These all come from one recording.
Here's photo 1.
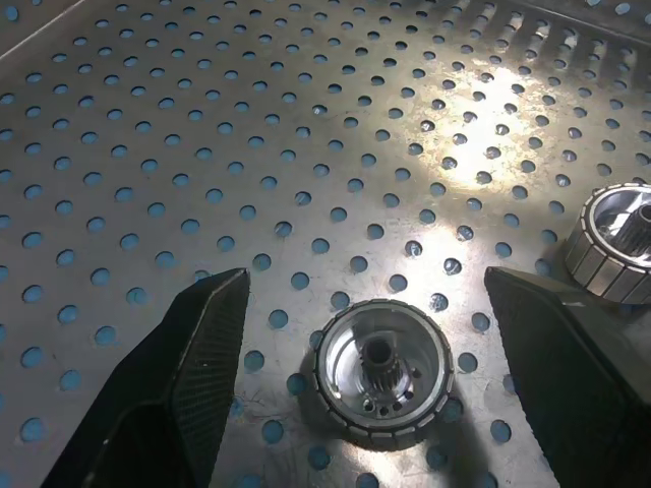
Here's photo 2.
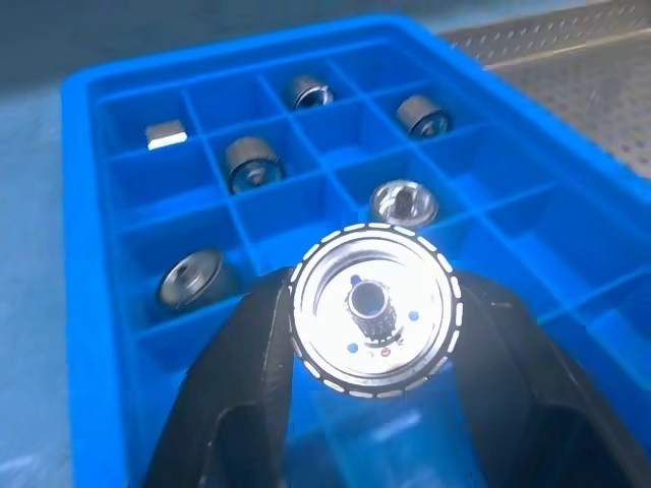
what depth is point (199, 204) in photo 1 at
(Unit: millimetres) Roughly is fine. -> 145 mm
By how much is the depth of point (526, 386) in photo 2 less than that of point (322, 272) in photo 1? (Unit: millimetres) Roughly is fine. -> 72 mm
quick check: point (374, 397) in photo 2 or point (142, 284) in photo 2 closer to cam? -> point (374, 397) in photo 2
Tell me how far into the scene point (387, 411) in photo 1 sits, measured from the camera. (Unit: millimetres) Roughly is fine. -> 106 mm
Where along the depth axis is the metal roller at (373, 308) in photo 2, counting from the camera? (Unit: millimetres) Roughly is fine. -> 93 mm
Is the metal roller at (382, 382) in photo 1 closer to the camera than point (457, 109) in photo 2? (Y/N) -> Y
